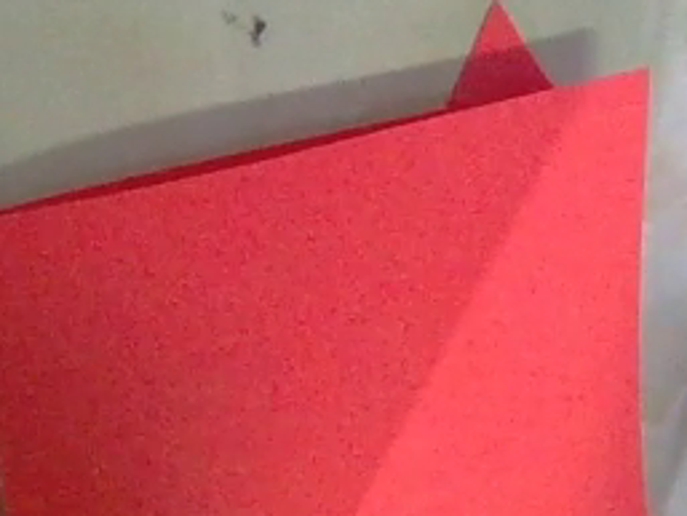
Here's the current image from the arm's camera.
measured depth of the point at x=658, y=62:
16.1 centimeters
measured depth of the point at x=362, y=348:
10.2 centimeters
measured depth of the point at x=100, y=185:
8.0 centimeters
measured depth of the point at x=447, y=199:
11.1 centimeters
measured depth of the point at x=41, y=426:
7.5 centimeters
